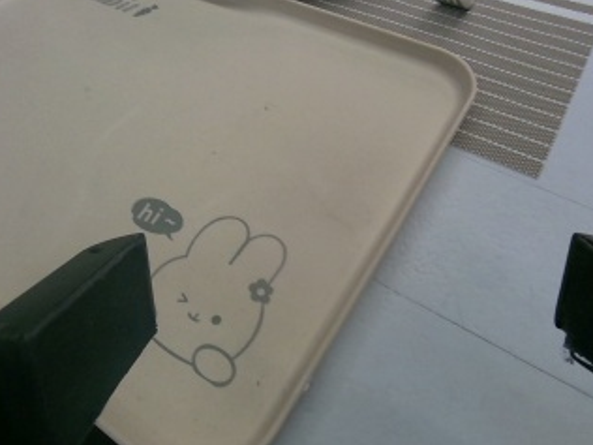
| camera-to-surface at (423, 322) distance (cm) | 18.0 |
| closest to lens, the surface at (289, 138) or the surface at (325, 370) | surface at (325, 370) |
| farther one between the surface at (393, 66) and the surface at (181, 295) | surface at (393, 66) |
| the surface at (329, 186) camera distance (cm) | 22.0 |
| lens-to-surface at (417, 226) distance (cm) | 20.5 |
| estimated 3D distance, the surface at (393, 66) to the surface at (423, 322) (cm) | 16.7 |
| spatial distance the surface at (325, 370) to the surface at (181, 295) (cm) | 7.6 |
